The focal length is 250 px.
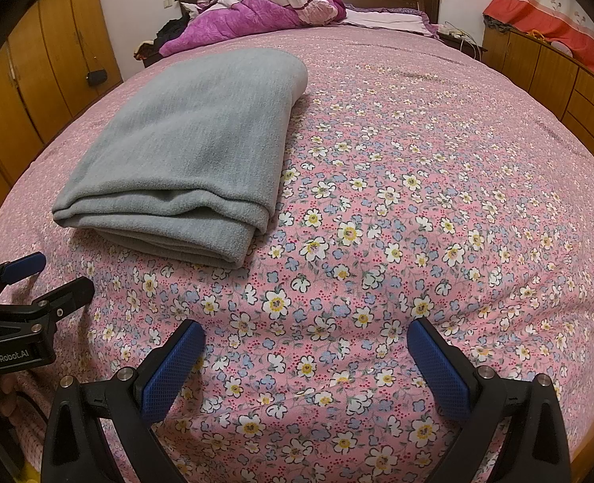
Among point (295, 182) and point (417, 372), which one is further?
point (295, 182)

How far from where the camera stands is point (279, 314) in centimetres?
9.0

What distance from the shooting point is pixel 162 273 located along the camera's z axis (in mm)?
102

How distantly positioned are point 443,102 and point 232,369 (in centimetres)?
28.4

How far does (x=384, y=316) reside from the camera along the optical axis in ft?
0.284

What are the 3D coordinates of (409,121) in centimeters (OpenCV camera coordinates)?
(8.8, -9.5, 16.1)

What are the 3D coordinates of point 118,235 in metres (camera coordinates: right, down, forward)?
(-0.096, -0.004, 0.106)

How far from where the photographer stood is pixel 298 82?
144 millimetres

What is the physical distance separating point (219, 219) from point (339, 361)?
7.0 centimetres

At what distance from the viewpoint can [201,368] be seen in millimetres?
87

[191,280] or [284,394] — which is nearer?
[284,394]

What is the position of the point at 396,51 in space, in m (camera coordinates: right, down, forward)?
(0.209, -0.414, 0.377)

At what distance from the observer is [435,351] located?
0.067 m

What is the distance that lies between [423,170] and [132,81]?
1.067m

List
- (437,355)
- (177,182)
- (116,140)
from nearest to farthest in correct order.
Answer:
(437,355) < (177,182) < (116,140)

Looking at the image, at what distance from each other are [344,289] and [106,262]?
0.424 feet

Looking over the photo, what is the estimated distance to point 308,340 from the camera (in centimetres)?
8.8

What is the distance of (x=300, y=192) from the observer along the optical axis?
116 millimetres

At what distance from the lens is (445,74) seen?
10.71 inches

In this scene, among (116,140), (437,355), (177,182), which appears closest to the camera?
(437,355)

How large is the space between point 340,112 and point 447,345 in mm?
176

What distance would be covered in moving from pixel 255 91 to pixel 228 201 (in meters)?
0.072

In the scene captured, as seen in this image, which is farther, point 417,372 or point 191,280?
point 191,280
